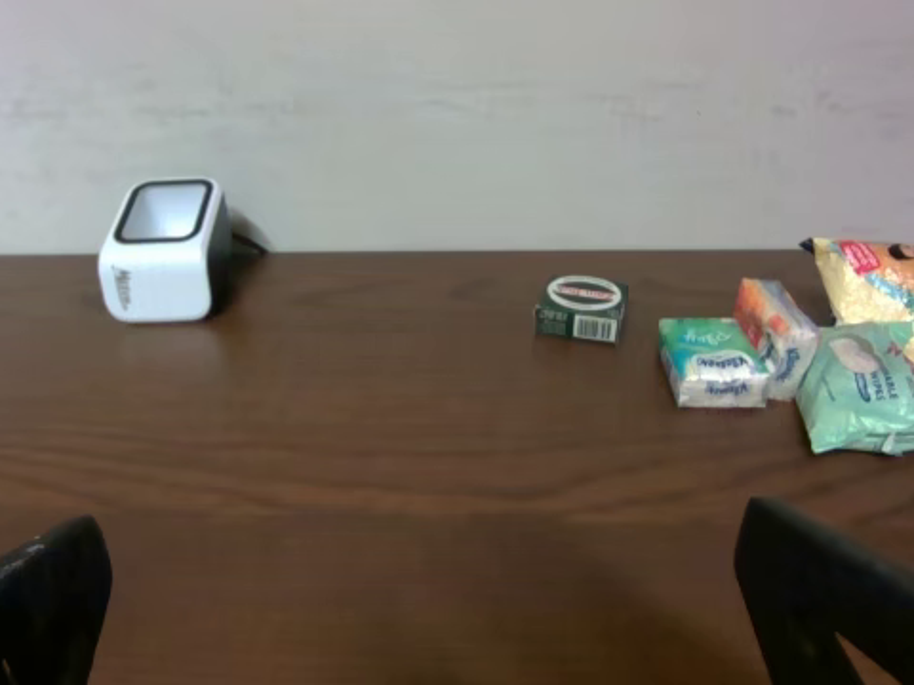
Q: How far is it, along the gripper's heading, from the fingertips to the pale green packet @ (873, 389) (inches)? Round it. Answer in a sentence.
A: Along the gripper's pointing direction, the pale green packet @ (873, 389) lies ahead of the fingertips by 9 in.
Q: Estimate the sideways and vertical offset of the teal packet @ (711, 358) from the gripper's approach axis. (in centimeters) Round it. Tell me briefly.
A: Shift 19 cm right and 10 cm down.
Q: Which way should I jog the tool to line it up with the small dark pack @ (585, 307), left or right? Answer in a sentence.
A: Relative to the gripper, the small dark pack @ (585, 307) is on the right.
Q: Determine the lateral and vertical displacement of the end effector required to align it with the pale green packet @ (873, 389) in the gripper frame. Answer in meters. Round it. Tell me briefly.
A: Move the gripper 0.26 m right and 0.10 m down.
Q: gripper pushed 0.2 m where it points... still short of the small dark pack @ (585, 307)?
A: yes
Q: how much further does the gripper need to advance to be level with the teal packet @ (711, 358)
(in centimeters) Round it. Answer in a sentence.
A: To be level with the teal packet @ (711, 358), the gripper must still advance 28 cm.
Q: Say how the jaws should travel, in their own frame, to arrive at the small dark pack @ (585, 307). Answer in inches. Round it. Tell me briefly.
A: Shift 5 in right, 4 in down and 14 in forward.
